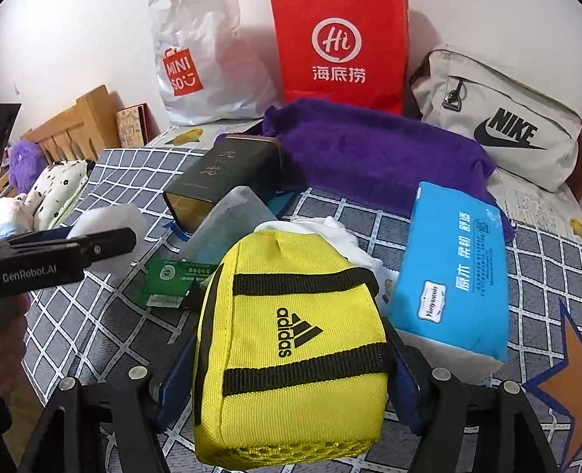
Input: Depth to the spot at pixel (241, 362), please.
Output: 3.1 inches
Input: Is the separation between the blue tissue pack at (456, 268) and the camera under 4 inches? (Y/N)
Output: N
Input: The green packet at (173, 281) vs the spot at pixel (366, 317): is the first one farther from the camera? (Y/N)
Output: Y
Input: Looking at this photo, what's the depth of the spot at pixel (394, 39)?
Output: 12.3 inches
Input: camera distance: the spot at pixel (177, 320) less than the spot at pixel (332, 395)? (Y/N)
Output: N
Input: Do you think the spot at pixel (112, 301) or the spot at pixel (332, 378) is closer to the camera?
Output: The spot at pixel (332, 378)
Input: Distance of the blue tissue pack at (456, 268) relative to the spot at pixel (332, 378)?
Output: 5.0 inches
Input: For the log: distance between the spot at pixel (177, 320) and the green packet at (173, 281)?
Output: 1.5 inches
